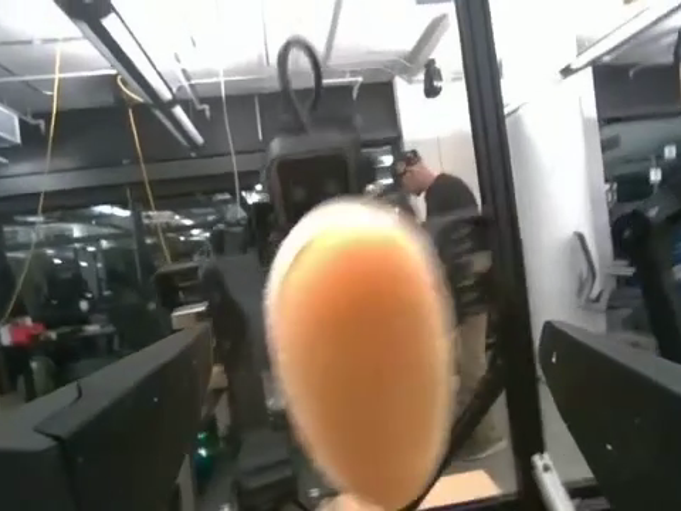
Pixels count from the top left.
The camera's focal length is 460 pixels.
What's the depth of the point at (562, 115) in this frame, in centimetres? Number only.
411.4
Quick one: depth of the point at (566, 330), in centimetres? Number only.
9.8
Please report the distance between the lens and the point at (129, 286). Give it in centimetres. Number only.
432.0
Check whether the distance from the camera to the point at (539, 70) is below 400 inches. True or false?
True.
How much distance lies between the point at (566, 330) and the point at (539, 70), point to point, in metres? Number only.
4.314
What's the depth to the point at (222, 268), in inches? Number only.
8.9
